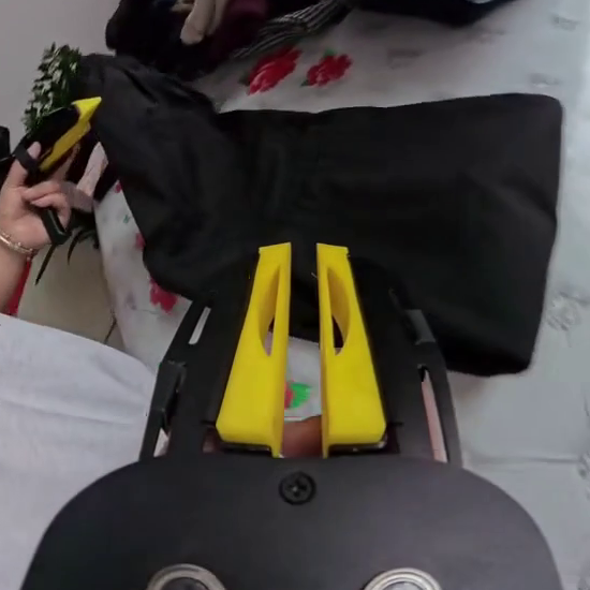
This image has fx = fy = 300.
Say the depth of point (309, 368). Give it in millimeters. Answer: 266 millimeters
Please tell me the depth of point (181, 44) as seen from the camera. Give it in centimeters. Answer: 55.4 centimeters
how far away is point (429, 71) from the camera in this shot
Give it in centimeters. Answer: 28.8 centimeters
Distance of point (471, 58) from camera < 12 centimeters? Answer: no
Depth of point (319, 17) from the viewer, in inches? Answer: 15.9 inches
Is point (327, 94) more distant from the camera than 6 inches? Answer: yes
